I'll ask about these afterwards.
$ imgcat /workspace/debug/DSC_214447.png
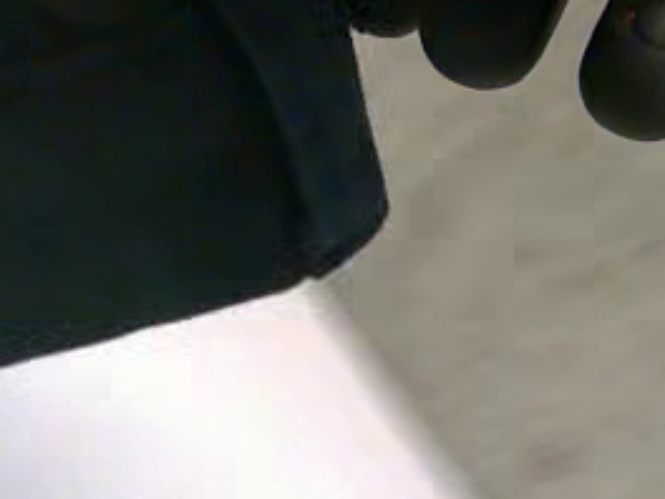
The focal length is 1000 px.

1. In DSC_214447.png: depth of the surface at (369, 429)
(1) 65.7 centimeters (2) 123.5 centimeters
(1) 65.7 centimeters
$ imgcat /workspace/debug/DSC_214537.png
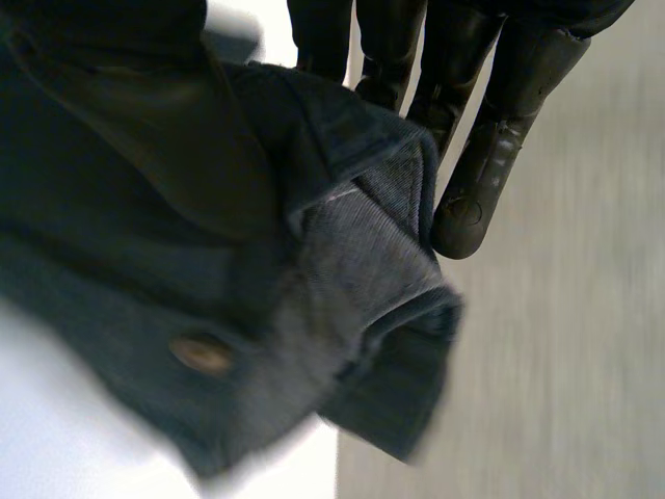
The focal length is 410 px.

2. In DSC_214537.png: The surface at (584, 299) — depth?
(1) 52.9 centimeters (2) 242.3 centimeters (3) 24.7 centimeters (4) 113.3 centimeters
(1) 52.9 centimeters
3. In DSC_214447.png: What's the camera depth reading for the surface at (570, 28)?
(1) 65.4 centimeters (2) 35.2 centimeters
(1) 65.4 centimeters
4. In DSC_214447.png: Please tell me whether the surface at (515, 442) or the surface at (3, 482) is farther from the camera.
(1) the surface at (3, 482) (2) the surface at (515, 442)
(2) the surface at (515, 442)
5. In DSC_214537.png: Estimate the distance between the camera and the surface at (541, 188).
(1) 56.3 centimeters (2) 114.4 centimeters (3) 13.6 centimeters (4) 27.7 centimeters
(1) 56.3 centimeters
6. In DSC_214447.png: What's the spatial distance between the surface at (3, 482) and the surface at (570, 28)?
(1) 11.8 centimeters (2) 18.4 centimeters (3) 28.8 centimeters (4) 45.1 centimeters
(4) 45.1 centimeters
